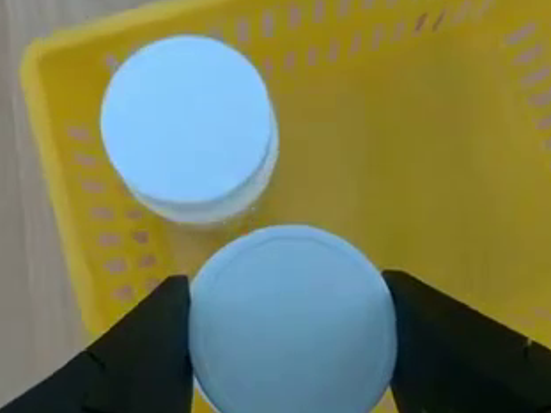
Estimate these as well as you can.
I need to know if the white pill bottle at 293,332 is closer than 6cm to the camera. no
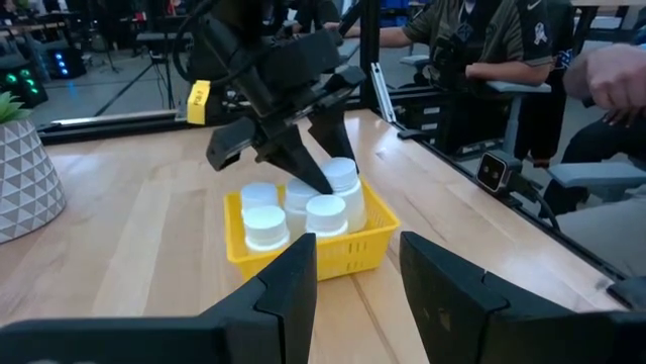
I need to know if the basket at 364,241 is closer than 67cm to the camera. yes
